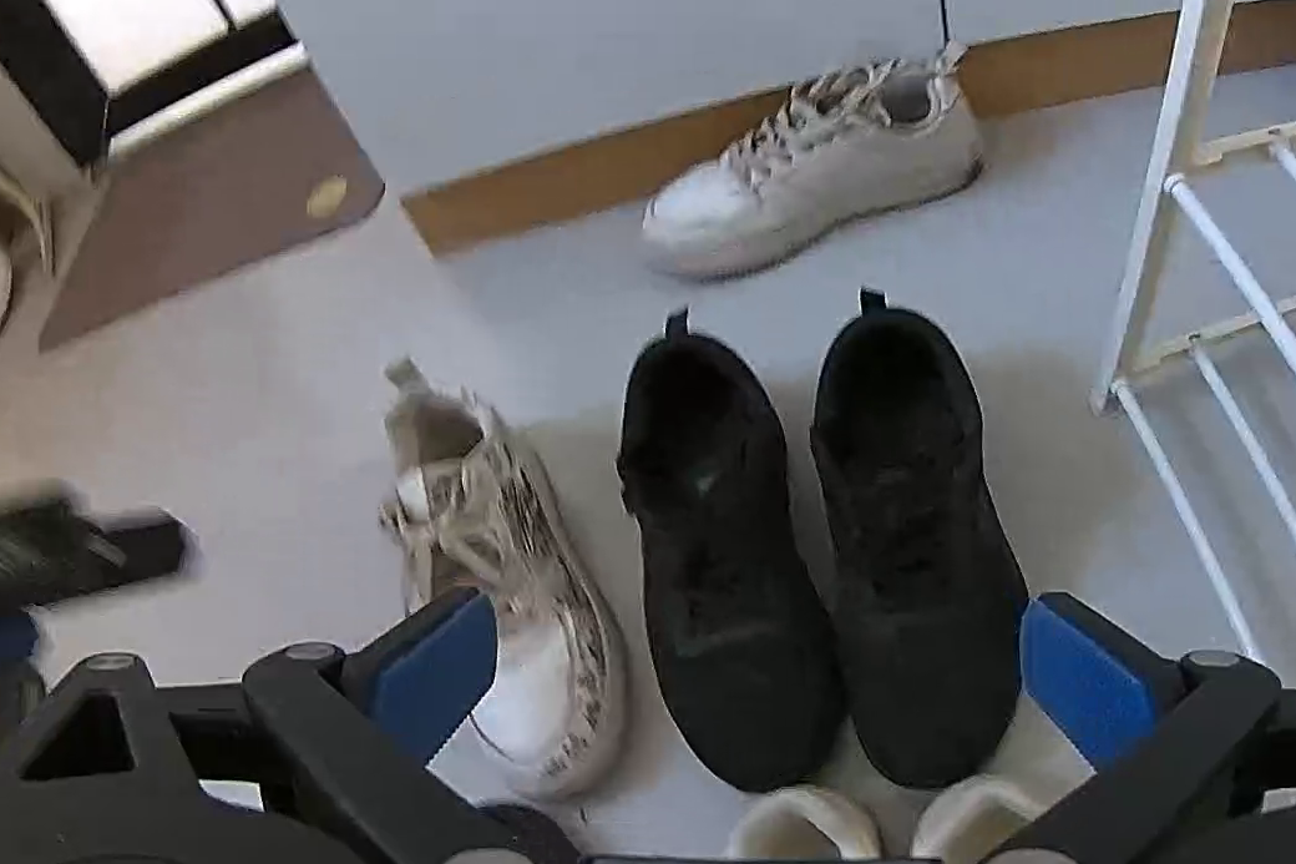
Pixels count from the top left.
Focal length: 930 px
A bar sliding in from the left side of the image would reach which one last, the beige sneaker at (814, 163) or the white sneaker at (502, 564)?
the beige sneaker

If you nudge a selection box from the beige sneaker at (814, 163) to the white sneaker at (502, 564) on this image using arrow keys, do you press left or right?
left

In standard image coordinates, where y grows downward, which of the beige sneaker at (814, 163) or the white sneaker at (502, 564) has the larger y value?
the white sneaker

